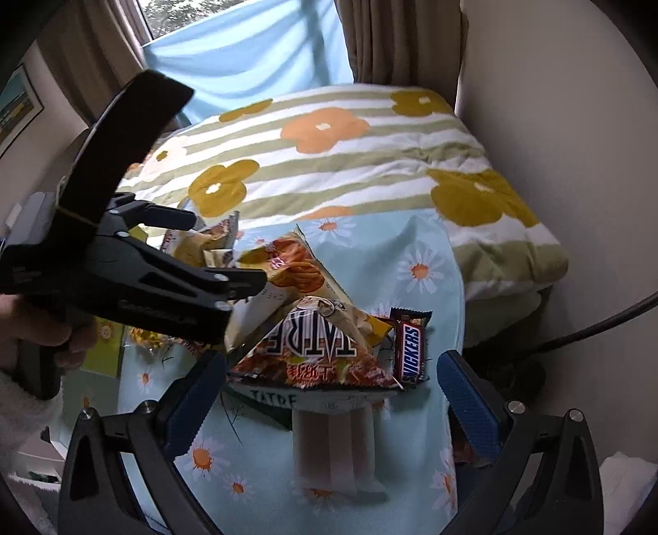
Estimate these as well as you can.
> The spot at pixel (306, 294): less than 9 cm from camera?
no
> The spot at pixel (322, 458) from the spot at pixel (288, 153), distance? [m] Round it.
It comes to 0.75 m.
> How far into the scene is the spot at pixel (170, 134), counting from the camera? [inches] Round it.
It's 40 in away.
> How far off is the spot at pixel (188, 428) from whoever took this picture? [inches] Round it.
The spot at pixel (188, 428) sits about 3 in away.
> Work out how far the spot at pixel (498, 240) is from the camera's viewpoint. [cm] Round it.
It's about 38 cm away.
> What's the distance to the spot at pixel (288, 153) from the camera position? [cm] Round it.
The depth is 69 cm.
